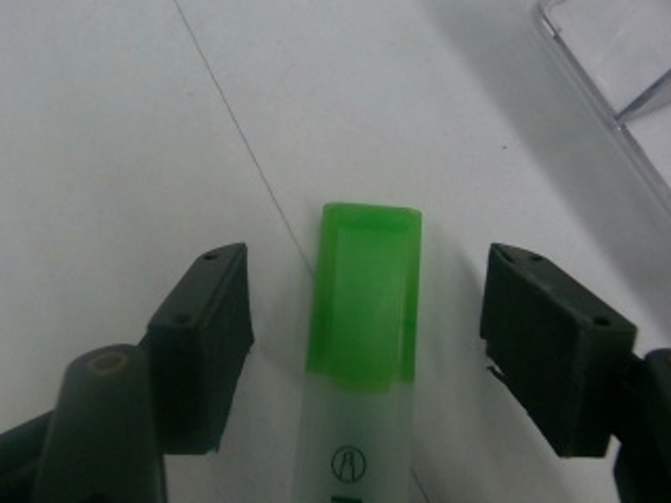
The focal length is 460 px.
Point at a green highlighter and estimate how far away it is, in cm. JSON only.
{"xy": [353, 451], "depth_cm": 9.3}
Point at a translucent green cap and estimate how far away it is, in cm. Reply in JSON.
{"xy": [361, 340], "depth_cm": 9.8}
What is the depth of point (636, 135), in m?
0.119
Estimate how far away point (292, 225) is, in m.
0.120
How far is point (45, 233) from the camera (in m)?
0.122
